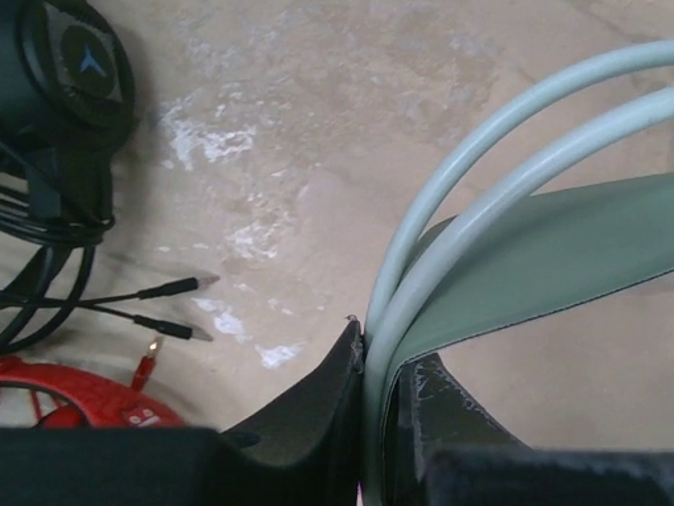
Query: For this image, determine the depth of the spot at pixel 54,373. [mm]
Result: Approximately 334 mm.
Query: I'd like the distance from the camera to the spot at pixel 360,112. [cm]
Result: Approximately 36.0 cm.
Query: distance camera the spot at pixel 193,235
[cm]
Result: Approximately 37.0 cm.
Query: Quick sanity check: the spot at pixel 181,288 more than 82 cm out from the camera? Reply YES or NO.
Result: NO.
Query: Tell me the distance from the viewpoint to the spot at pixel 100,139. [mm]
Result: Approximately 326 mm.
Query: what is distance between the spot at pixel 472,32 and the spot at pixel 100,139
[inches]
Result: Approximately 9.0 in.
